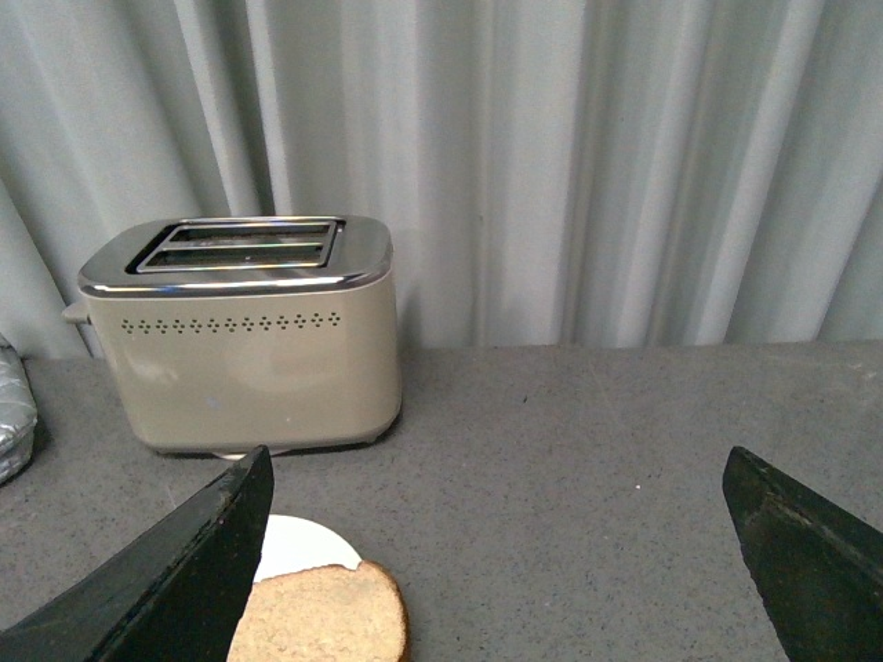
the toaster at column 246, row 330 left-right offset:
Left 6.5 in.
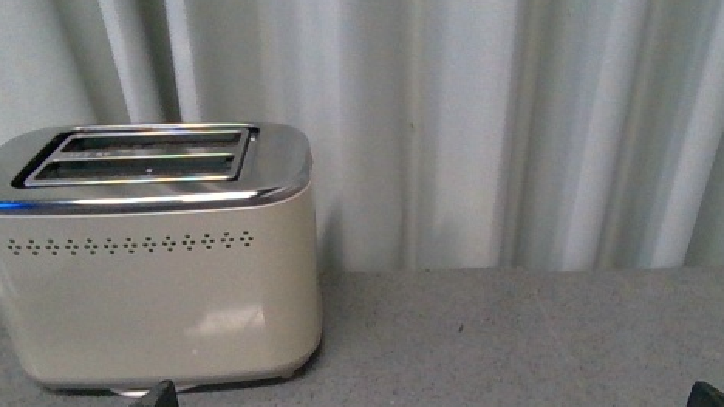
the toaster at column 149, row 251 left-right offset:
Left 6.4 in.
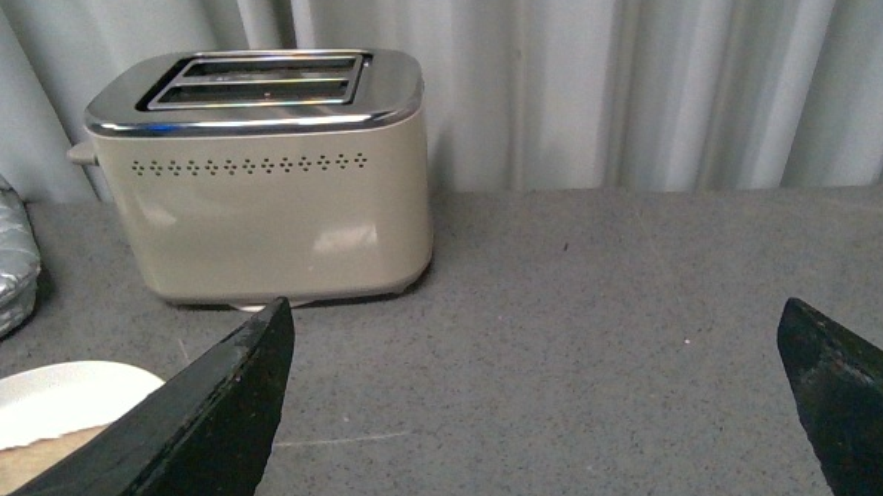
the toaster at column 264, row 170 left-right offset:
Left 6.4 in.
